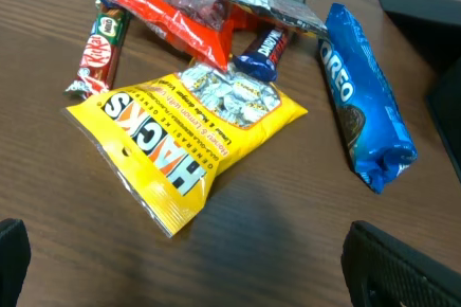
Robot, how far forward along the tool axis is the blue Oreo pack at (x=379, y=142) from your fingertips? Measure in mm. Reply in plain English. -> The forward offset of the blue Oreo pack at (x=379, y=142) from the gripper's fingertips along the gripper's pointing direction is 145 millimeters.
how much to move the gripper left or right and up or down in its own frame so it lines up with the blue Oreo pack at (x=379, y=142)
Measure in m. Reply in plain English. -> The sideways and vertical offset from the gripper's axis to the blue Oreo pack at (x=379, y=142) is 0.143 meters to the right and 0.054 meters down.
